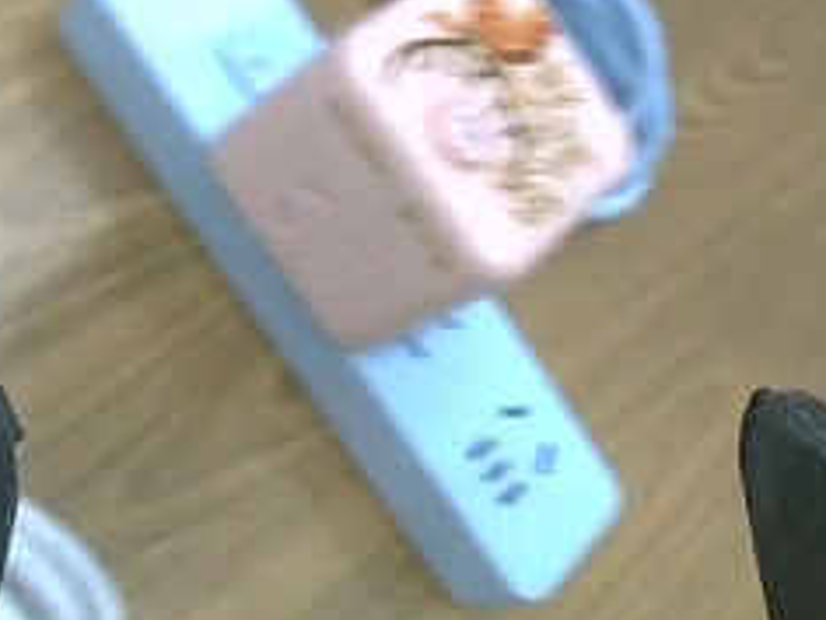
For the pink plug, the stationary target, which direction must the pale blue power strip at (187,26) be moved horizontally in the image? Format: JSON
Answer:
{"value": "right"}
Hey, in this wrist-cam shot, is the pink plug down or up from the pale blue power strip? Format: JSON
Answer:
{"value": "down"}
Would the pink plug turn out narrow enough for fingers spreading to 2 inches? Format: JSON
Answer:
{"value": false}
